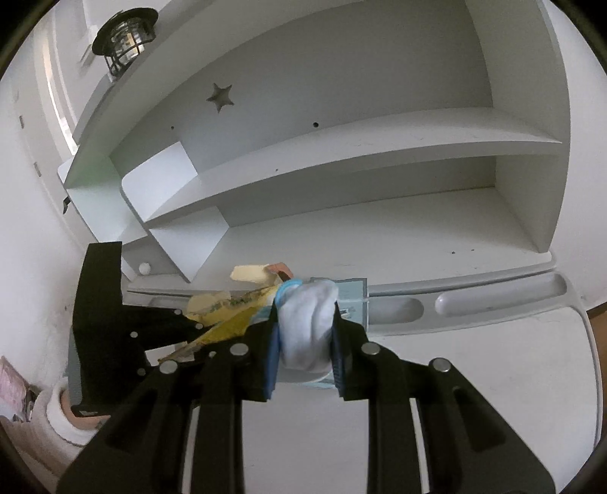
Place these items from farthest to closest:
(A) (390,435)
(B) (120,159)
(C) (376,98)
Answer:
(B) (120,159) → (C) (376,98) → (A) (390,435)

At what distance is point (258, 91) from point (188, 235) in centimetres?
29.7

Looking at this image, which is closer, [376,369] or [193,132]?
[376,369]

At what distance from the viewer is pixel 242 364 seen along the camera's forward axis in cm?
7.1

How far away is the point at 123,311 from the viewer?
0.14m

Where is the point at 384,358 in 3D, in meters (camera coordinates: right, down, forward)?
(0.027, 0.038, 0.070)

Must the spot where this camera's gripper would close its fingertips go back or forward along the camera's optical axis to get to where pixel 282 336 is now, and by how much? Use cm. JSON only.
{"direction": "back", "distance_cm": 2.9}

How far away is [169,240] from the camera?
1.216 ft

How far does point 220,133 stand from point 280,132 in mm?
124

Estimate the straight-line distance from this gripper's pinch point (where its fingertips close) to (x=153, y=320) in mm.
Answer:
129

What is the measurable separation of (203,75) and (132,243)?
384 mm

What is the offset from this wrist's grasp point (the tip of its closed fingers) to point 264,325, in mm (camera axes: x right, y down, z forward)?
(-19, -3, -34)

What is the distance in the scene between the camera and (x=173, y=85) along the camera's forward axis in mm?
283

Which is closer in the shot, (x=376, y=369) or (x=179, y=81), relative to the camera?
(x=376, y=369)

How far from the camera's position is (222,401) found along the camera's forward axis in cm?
5.2

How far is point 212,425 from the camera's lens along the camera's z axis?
43 millimetres

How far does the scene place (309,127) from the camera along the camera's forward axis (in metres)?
0.35

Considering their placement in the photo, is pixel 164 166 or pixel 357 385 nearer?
pixel 357 385

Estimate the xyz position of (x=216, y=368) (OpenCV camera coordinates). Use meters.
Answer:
(-0.030, 0.040, 0.065)

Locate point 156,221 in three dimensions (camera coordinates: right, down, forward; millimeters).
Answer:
(-250, -44, 328)

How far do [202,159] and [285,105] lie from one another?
21.2cm

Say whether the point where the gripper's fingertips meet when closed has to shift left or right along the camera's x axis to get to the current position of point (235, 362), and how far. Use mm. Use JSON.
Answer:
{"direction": "left", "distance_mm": 25}

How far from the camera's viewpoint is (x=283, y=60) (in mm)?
285

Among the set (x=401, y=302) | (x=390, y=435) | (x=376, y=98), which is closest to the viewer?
(x=390, y=435)

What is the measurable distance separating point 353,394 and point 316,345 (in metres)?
0.03

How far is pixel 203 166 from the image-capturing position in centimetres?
43.7

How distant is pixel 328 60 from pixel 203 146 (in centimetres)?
29.2
